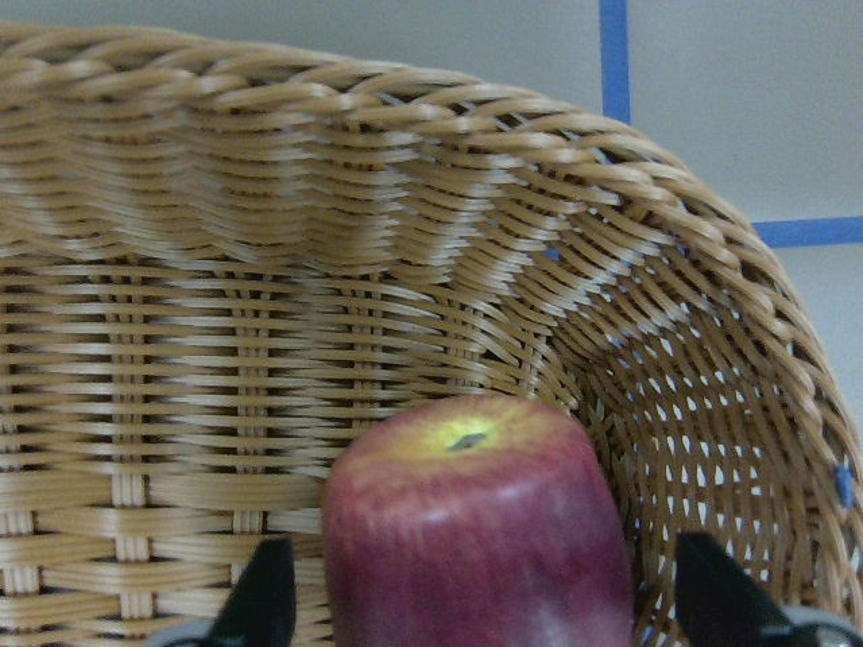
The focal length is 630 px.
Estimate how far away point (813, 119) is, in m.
0.231
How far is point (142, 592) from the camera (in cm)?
17.7
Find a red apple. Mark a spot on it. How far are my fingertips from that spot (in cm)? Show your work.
Where the fingertips would meet: at (480, 549), depth ≈ 16.0 cm
Red apple: at (471, 518), depth ≈ 14.0 cm
Forward = object depth - fingertip depth = 14.0 - 16.0 = -2.0 cm
Right of the fingertips ≈ -0.3 cm
Down from the fingertips ≈ -1.4 cm
Straight-line distance = sqrt(forward^2 + right^2 + down^2) = sqrt((-2.0)^2 + (-0.3)^2 + (-1.4)^2) = 2.5 cm
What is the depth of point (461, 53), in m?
0.201
